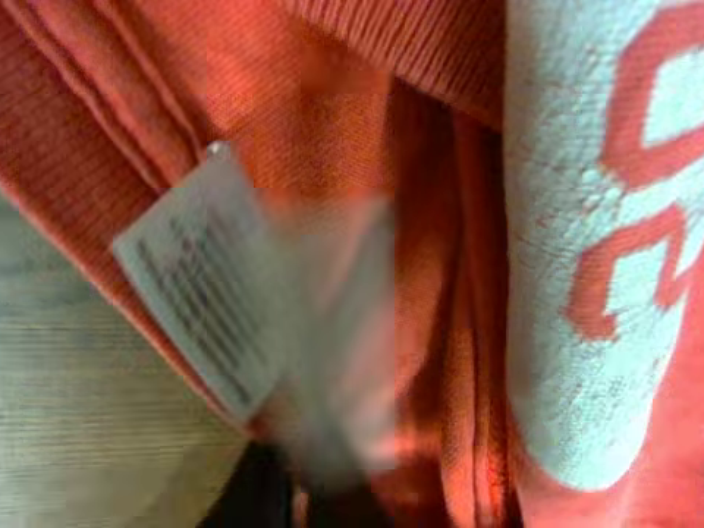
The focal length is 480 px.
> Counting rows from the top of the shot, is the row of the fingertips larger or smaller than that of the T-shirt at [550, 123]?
larger
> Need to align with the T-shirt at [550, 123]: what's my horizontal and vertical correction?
right 26 mm, up 64 mm
